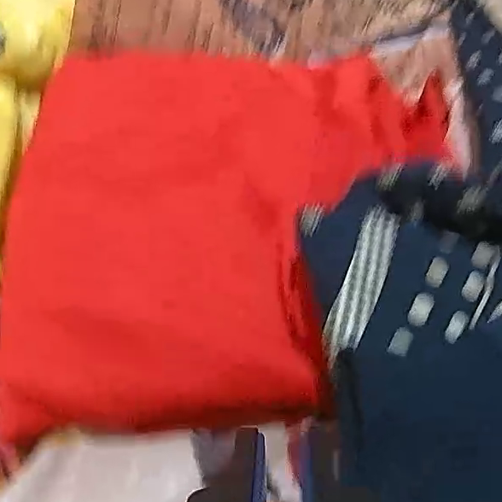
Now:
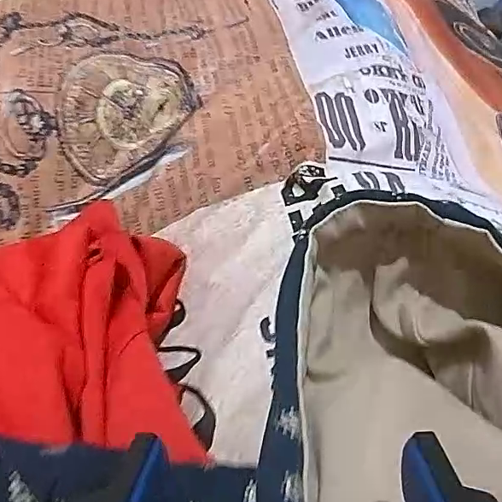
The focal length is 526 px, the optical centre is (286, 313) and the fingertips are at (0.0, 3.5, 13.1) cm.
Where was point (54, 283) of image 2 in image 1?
[348, 93]
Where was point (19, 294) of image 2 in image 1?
[307, 96]
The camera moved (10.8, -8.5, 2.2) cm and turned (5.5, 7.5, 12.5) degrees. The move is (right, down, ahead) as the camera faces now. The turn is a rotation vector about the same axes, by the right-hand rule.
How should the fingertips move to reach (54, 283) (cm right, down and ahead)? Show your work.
Same point in image 1: (348, 93)
Lens distortion: too large to triangulate
Depth ≈ 29.8 cm
Right of the camera ≈ -14.2 cm
Down from the camera ≈ -1.8 cm
Offset = (right, down, depth) - fingertips = (-14.2, -1.8, 29.8) - (0.0, 3.5, 13.1) = (-14.2, -5.3, 16.7) cm
Between the fingers? no
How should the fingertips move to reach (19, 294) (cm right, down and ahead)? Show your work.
Same point in image 1: (307, 96)
Lens distortion: too large to triangulate
Depth ≈ 29.5 cm
Right of the camera ≈ -16.6 cm
Down from the camera ≈ -1.1 cm
Offset = (right, down, depth) - fingertips = (-16.6, -1.1, 29.5) - (0.0, 3.5, 13.1) = (-16.6, -4.6, 16.4) cm
Between the fingers? no
